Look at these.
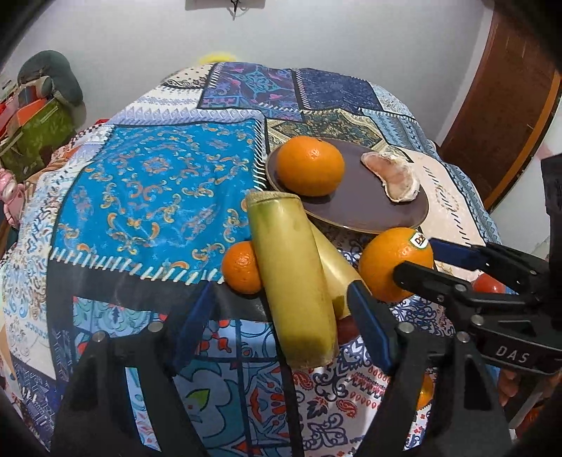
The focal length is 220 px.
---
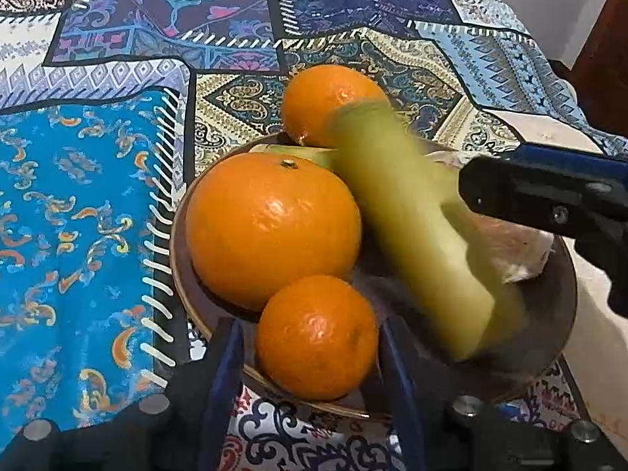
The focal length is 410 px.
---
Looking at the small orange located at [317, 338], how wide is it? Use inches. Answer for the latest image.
1.3 inches

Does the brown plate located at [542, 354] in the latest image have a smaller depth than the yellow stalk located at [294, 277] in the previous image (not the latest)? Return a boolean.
false

